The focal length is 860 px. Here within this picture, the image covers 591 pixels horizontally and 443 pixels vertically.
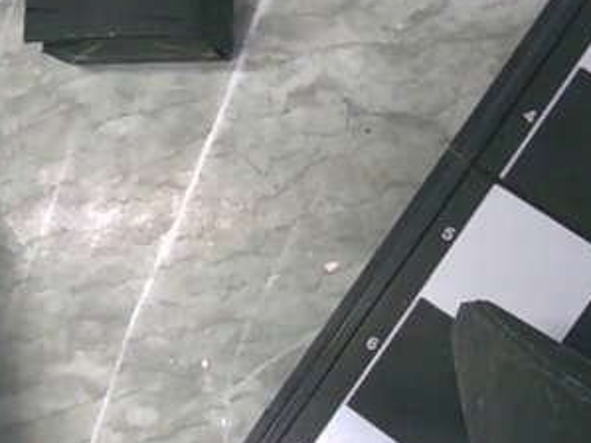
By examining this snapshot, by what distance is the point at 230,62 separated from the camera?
0.866 ft

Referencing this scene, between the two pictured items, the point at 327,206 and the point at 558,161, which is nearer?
the point at 558,161

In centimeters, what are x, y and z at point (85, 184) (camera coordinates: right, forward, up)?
(-6.7, 26.8, 1.2)

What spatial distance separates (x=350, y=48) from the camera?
0.850 ft

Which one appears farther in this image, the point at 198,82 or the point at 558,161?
the point at 198,82

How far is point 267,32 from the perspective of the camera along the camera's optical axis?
0.263 meters

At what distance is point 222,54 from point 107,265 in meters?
0.075

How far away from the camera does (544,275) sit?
0.744 ft

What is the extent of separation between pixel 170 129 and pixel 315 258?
0.197 feet

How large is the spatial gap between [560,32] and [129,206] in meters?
0.134

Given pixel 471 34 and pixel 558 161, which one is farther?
pixel 471 34

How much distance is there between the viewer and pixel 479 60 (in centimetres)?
25.3

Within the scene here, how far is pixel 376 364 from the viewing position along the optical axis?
9.13 inches

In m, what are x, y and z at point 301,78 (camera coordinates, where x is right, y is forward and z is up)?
(0.001, 0.261, 0.043)

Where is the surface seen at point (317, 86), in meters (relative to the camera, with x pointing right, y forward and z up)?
(0.006, 0.260, 0.041)

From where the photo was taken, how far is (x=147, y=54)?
9.98 inches

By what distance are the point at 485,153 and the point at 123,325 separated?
11.9cm

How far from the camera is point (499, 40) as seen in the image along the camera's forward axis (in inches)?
9.97

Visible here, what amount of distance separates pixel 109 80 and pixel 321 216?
3.17 inches

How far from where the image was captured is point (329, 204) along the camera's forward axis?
257 millimetres

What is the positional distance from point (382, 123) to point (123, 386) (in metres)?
0.112
